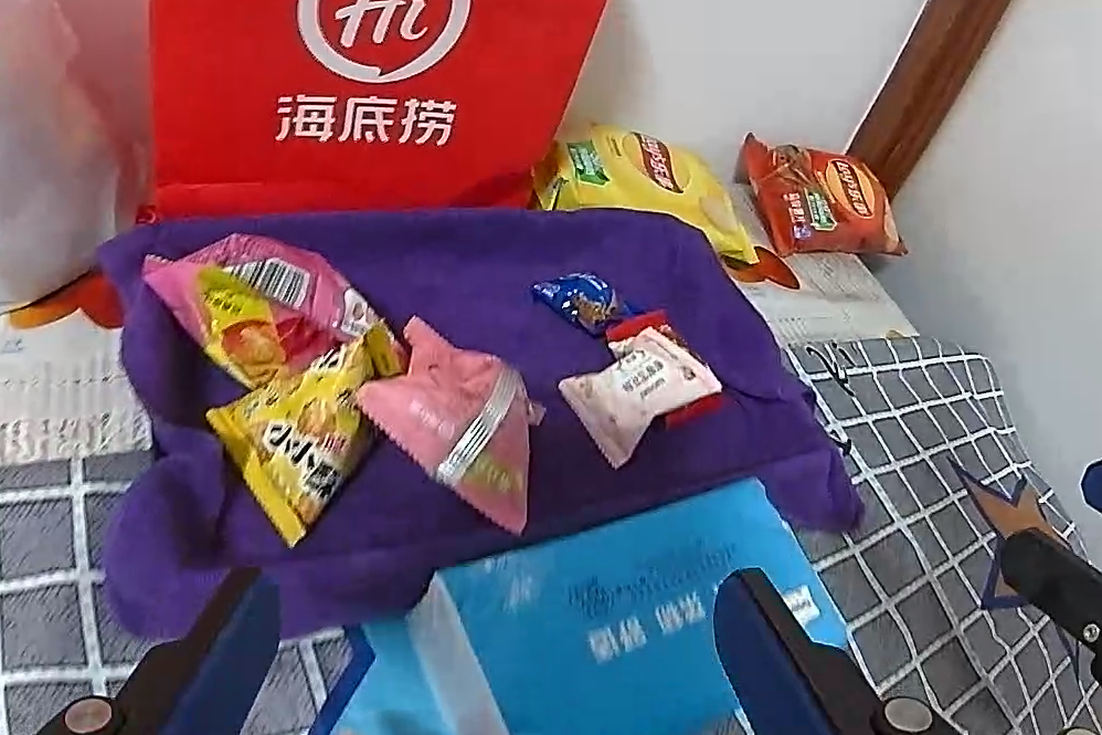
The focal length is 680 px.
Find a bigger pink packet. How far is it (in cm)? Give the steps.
Location: (456, 410)
Edge pixels: (429, 475), (511, 367)
Apparent size = sqrt((511 - 429)**2 + (475 - 367)**2) = 136 px
Physical size ~ 5.7 cm
Distance = focal length * physical size / apparent size = 680 * 5.7 / 136 = 28.5 cm
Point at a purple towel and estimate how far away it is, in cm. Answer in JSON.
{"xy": [456, 271], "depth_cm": 39.3}
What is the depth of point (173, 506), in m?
0.226
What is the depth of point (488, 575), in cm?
22.2
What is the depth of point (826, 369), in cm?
43.6
